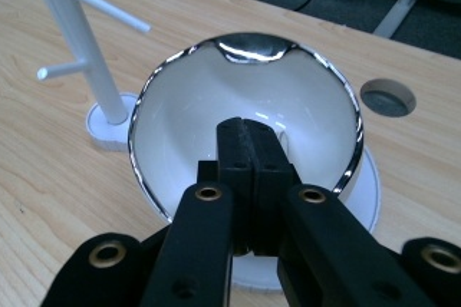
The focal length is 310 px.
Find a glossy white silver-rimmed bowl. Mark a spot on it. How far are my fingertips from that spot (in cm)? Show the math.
Where the fingertips would meet: at (241, 152), depth ≈ 11.2 cm
Glossy white silver-rimmed bowl: at (247, 75), depth ≈ 22.0 cm
Forward = object depth - fingertip depth = 22.0 - 11.2 = 10.8 cm
Right of the fingertips ≈ 1.3 cm
Down from the fingertips ≈ -4.8 cm
Straight-line distance = sqrt(forward^2 + right^2 + down^2) = sqrt(10.8^2 + 1.3^2 + (-4.8)^2) = 11.9 cm
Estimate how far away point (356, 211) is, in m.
0.219
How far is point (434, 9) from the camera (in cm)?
140.1
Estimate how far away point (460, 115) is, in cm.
27.5
